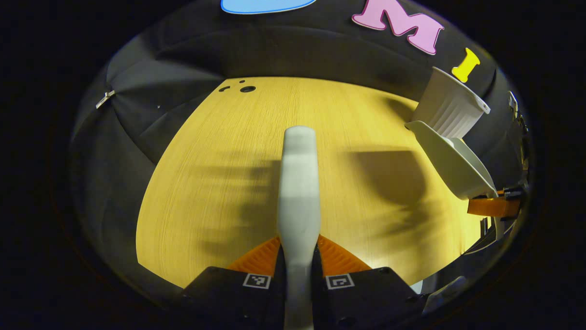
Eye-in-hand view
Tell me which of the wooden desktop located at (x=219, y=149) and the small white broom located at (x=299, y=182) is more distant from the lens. the wooden desktop
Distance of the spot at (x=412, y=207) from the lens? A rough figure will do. 23 cm
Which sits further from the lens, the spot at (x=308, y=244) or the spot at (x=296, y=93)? the spot at (x=296, y=93)
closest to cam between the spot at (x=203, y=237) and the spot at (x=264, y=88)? the spot at (x=203, y=237)
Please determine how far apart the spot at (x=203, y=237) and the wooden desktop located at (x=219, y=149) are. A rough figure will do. 20 cm
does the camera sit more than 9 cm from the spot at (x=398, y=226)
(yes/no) yes
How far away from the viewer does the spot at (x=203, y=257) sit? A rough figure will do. 17 cm
